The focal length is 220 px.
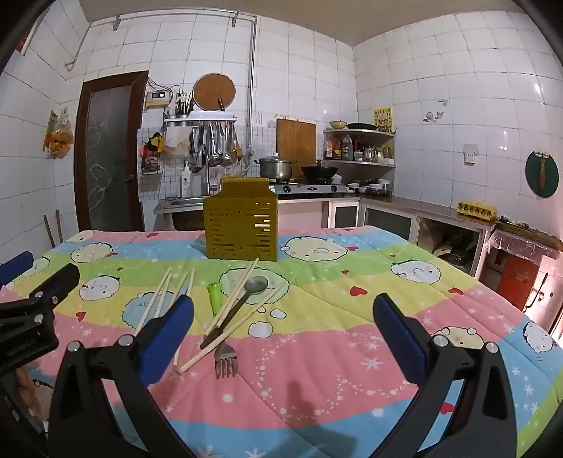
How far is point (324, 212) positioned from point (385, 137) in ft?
3.695

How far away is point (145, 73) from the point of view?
116.3 centimetres

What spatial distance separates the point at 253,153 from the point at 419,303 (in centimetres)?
178.4

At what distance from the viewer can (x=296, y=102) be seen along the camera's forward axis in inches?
73.04

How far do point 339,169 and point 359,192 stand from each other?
353 mm

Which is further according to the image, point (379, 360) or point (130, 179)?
point (130, 179)

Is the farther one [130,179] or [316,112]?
[316,112]

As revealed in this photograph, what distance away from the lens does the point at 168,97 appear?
4.305 feet

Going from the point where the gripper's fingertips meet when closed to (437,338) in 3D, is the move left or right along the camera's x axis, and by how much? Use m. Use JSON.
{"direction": "right", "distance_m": 0.056}

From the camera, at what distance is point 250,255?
444mm

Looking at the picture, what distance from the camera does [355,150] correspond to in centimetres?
201.6

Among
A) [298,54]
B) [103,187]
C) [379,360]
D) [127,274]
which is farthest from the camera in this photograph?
[298,54]

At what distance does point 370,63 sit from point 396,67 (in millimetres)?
398

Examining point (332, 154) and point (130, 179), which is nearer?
point (130, 179)

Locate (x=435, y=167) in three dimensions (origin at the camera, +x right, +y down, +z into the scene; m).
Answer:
(1.368, -0.566, 1.518)

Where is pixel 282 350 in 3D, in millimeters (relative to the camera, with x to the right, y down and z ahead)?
(0, 124, 202)

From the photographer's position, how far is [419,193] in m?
1.720

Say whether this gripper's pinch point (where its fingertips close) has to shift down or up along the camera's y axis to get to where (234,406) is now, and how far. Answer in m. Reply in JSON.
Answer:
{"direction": "down", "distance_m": 0.109}

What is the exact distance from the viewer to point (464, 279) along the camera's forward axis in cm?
27.9

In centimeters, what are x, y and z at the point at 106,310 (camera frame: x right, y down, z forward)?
(-25.9, 11.6, 22.6)

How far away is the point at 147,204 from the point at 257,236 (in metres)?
1.502

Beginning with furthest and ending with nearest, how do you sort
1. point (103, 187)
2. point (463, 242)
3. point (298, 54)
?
point (298, 54), point (103, 187), point (463, 242)

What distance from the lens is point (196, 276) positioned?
1.174ft

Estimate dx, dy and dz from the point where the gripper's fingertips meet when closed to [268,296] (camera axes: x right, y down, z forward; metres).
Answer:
(-0.021, 0.058, 0.179)

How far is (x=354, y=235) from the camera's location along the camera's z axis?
0.572m

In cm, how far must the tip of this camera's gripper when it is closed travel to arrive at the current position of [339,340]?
13.5

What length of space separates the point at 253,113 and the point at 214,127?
0.400 meters
